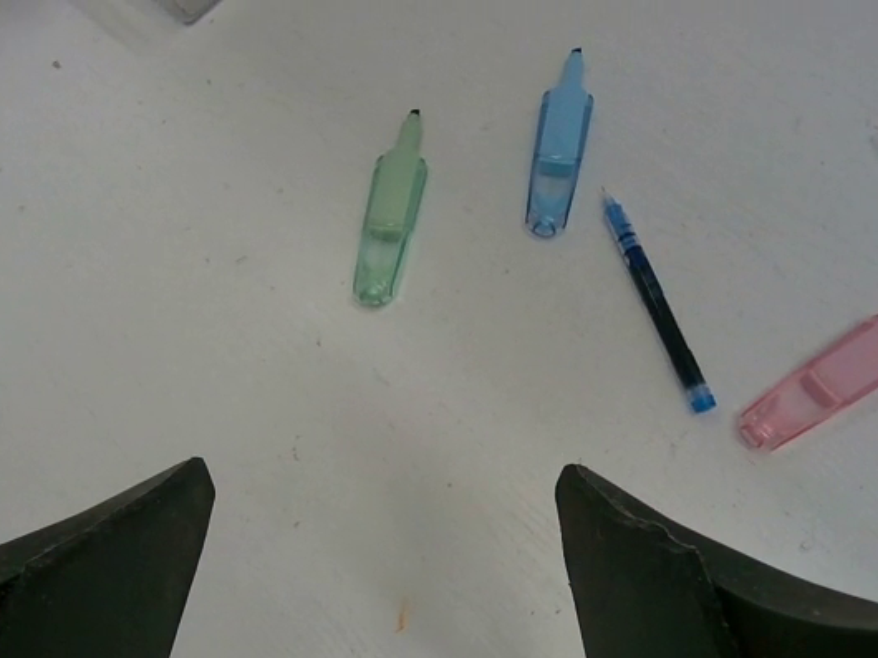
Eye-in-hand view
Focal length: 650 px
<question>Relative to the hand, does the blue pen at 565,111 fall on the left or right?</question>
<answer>Confirmed: right.</answer>
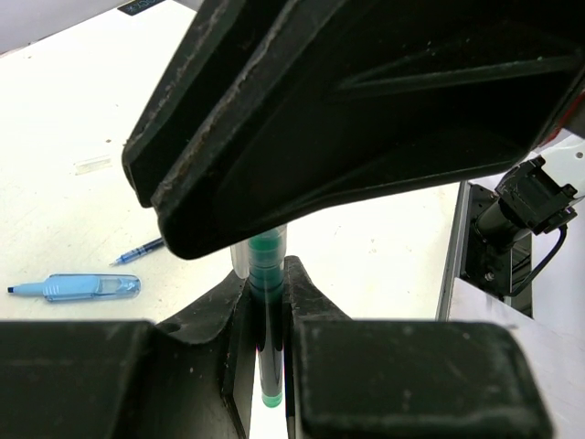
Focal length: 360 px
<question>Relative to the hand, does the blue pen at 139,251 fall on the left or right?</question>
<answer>Confirmed: left.</answer>
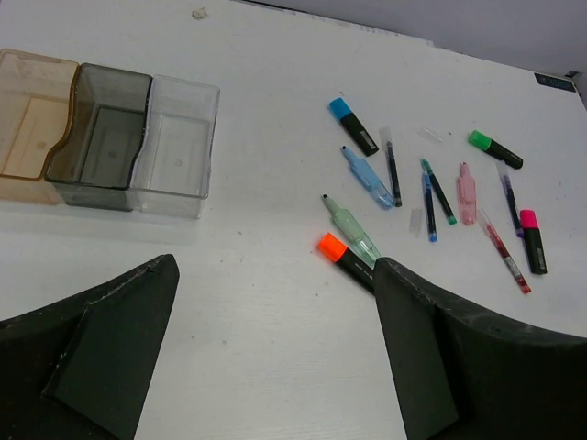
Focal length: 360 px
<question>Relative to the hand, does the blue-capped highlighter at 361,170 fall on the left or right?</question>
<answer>Confirmed: right.</answer>
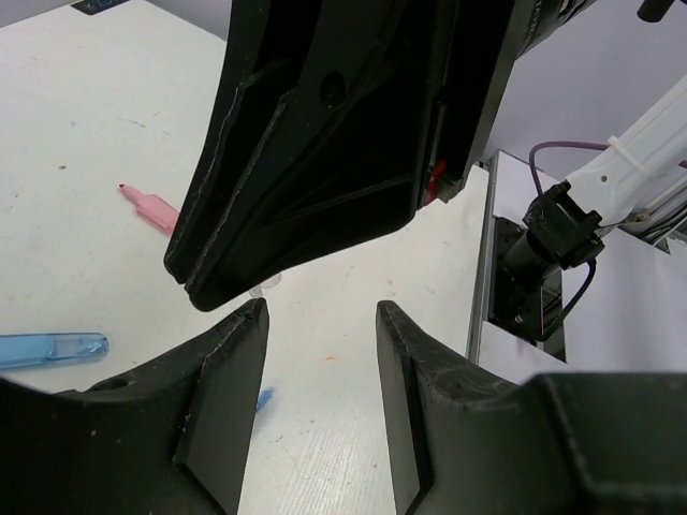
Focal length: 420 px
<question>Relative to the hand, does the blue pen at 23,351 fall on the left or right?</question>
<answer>Confirmed: left.</answer>
